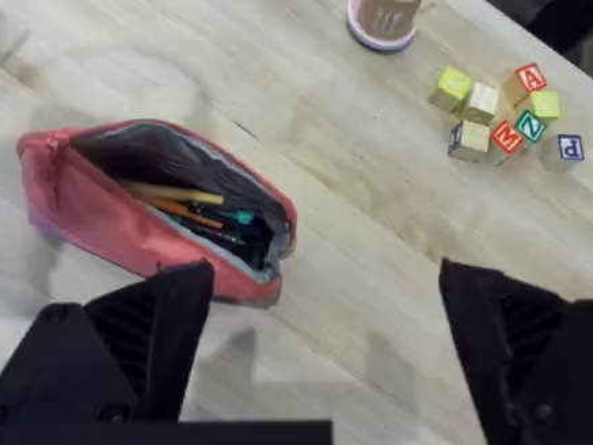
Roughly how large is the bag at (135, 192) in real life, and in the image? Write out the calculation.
Real size ~ 22.6 cm
Opposite edges: (18, 154), (295, 245)
Size in pixels = sqrt((295 - 18)**2 + (245 - 154)**2) = 292 px
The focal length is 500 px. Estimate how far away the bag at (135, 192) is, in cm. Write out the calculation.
Depth = focal length * real size / size in pixels = 500 * 22.6 / 292 = 38.7 cm
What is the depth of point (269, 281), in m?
0.389
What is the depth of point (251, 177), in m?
0.376
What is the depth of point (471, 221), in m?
0.516
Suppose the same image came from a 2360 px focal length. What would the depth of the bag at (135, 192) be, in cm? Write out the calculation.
Depth = focal length * real size / size in pixels = 2360 * 22.6 / 292 = 182.7 cm
